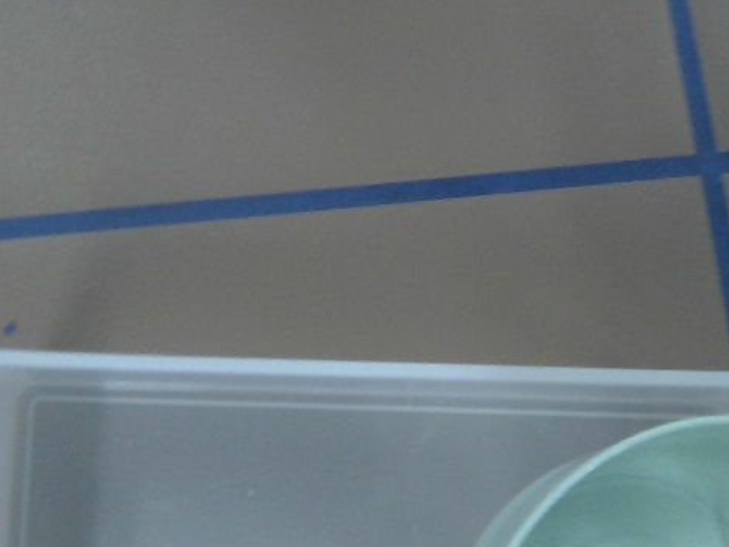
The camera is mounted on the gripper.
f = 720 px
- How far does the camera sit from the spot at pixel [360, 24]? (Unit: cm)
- 32.6 cm
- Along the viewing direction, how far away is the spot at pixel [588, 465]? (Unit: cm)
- 17.1 cm
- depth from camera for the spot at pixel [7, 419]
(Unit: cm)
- 30.4 cm
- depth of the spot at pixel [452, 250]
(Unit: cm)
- 30.9 cm
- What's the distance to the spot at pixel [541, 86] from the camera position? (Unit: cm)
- 31.9 cm
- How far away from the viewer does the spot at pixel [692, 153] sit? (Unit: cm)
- 31.2 cm
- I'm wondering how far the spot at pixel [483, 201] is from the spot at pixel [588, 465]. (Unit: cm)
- 16.1 cm
